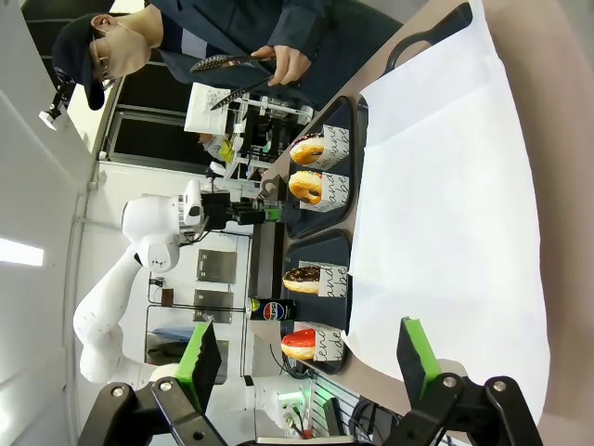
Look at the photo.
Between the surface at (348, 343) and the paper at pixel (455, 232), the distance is 253 mm.
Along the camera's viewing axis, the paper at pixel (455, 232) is 326 mm out.
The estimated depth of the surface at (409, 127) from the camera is 414 mm.
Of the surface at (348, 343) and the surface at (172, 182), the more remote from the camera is the surface at (172, 182).
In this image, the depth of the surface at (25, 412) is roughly 1853 mm.
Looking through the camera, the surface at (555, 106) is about 219 mm away.
